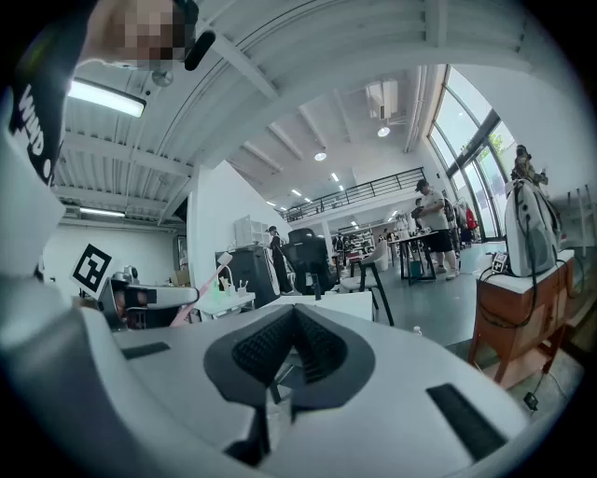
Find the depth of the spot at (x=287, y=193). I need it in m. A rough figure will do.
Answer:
7.7m.
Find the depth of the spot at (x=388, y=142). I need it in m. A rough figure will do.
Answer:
5.2m.
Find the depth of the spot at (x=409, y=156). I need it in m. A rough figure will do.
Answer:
4.9m.
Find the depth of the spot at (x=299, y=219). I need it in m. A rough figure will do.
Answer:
7.0m.
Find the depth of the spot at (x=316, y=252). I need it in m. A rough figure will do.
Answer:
1.5m.
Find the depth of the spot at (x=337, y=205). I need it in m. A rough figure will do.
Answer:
6.7m.
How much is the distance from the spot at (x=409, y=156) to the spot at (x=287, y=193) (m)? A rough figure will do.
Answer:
6.5m.
